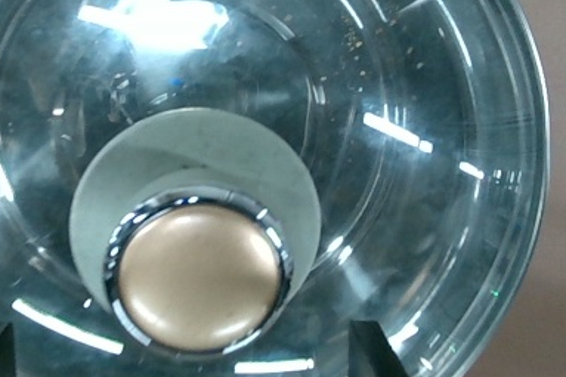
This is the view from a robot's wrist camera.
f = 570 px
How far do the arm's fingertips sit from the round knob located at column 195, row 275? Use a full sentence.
Distance from the claw tips to the round knob located at column 195, row 275 is estimated at 0.04 meters.
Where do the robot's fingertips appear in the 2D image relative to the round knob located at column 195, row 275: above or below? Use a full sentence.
The robot's fingertips appear below the round knob located at column 195, row 275 in the 2D image.
